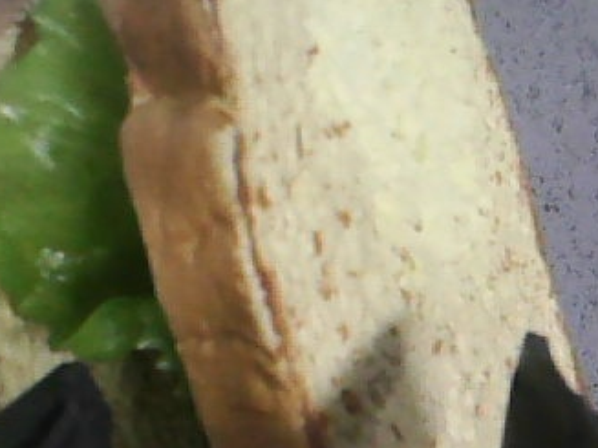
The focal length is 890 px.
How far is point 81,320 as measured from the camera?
0.151 m

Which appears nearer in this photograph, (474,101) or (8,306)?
(8,306)

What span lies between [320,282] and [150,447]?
0.176 feet

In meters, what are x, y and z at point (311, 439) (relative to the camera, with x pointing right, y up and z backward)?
(0.002, -0.029, -0.121)

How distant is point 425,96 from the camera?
17.0 cm

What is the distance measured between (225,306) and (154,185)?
0.75 inches

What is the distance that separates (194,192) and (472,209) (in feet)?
0.254

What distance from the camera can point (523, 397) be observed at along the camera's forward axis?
0.376ft

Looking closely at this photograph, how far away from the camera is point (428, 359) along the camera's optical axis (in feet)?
0.497

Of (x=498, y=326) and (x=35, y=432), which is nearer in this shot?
(x=35, y=432)

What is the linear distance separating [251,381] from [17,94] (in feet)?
0.196

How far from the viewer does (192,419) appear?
0.167 metres

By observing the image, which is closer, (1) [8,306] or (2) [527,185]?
(1) [8,306]

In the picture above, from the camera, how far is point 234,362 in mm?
120

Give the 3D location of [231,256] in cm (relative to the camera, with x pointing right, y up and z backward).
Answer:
(-0.9, -0.4, -11.7)

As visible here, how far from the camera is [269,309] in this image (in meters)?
0.118

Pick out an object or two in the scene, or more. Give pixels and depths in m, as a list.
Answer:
- slice (346, 236): 0.137 m

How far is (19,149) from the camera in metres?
0.143
